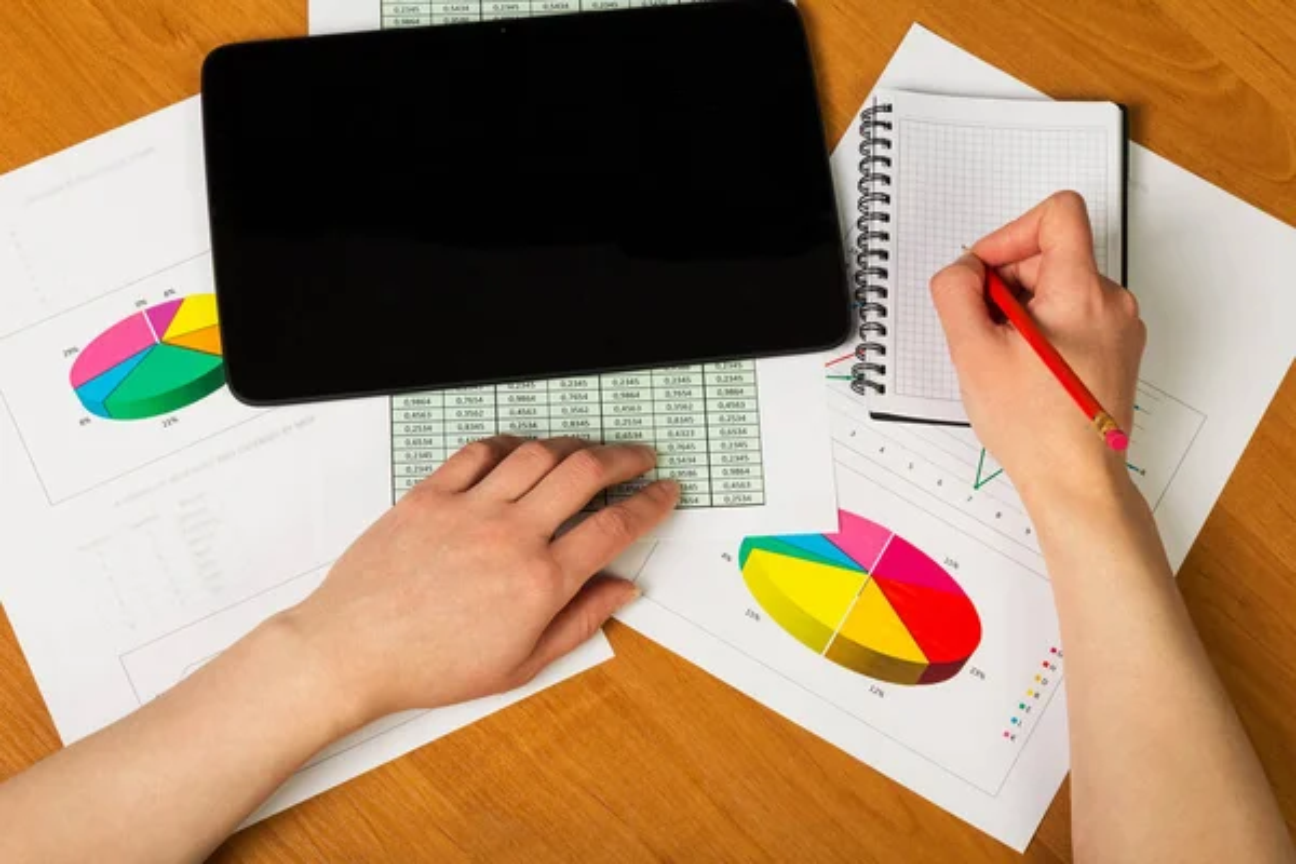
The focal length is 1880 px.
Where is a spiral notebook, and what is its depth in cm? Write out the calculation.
Location: (955, 208)
Edge pixels: (852, 385), (1046, 104)
Apparent size = √((1046 - 852)² + (385 - 104)²) = 341 px
Physical size ≈ 14.0 cm
Depth = focal length × physical size / apparent size = 1880 × 14.0 / 341 = 77.2 cm
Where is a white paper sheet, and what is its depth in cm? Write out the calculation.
Location: (983, 506)
Edge pixels: (828, 739), (1236, 201)
Apparent size = √((1236 - 828)² + (739 - 201)²) = 675 px
Physical size ≈ 26.7 cm
Depth = focal length × physical size / apparent size = 1880 × 26.7 / 675 = 74.4 cm
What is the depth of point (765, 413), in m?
0.751
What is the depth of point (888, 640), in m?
0.729
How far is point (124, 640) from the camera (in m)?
0.719
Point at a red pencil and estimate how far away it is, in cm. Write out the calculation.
Location: (1055, 361)
Edge pixels: (986, 271), (1124, 448)
Apparent size = √((1124 - 986)² + (448 - 271)²) = 224 px
Physical size ≈ 8.2 cm
Depth = focal length × physical size / apparent size = 1880 × 8.2 / 224 = 68.8 cm
